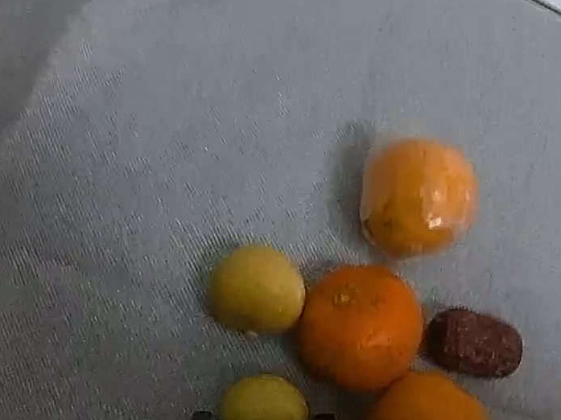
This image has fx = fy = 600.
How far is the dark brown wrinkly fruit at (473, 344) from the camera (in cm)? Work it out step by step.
Physical size ≈ 2.0 cm
Edge pixels: (465, 372), (483, 314)
Size in pixels = √((483 - 465)² + (372 - 314)²) = 61 px
Depth = focal length · physical size / size in pixels = 600 · 2.0 / 61 = 19.7 cm
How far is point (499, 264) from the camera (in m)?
0.21
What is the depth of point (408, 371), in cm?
17.0
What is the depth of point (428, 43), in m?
0.24
